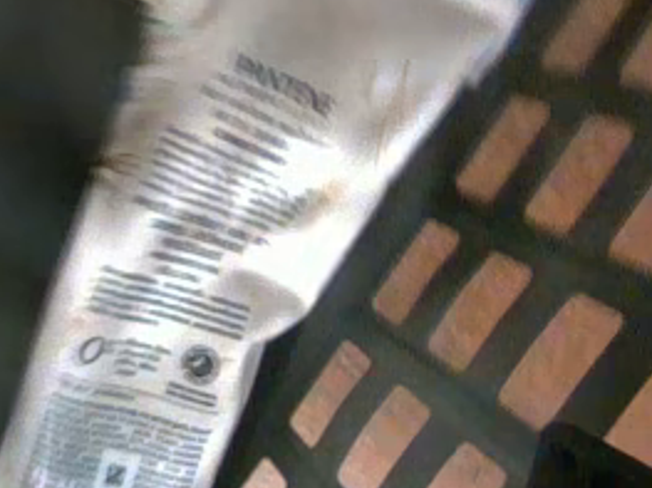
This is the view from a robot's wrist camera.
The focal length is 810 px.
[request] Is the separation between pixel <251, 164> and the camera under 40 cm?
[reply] yes
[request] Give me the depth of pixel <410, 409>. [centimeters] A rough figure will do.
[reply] 18
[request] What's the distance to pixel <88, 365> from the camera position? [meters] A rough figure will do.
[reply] 0.16
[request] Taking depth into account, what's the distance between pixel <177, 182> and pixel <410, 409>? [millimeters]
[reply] 69
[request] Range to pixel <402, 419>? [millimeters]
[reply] 181
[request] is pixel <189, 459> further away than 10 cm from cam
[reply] yes
